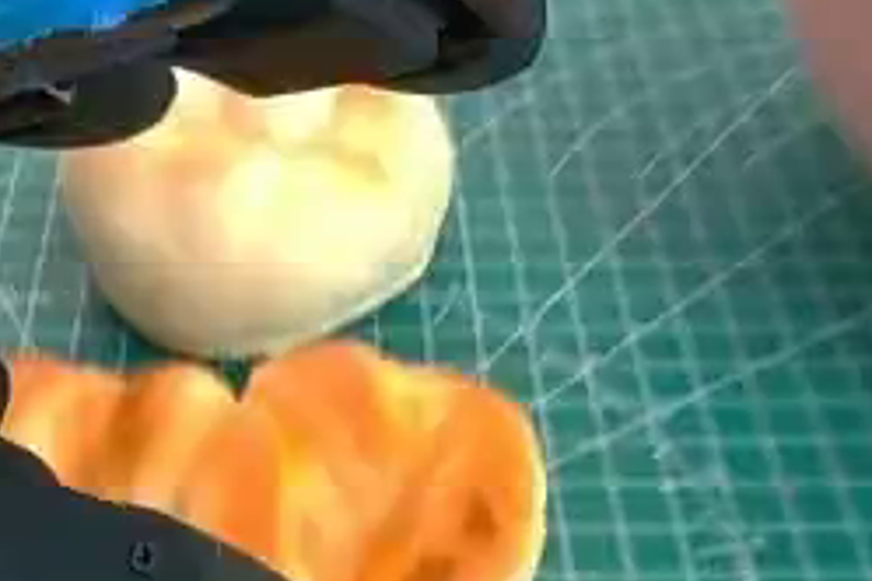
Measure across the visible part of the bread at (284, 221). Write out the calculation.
True size ≈ 7.0 cm
Opposite edges: (69, 208), (439, 232)
Size in pixels = √((439 − 69)² + (232 − 208)²) = 371 px
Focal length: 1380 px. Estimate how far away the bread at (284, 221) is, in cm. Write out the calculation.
Distance = focal length × true size / size in pixels = 1380 × 7.0 / 371 = 26.0 cm
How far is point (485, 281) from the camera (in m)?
0.28
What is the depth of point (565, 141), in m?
0.31
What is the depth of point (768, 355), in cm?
26.0
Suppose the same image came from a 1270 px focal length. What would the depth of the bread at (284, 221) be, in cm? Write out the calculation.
Distance = focal length × true size / size in pixels = 1270 × 7.0 / 371 = 24.0 cm
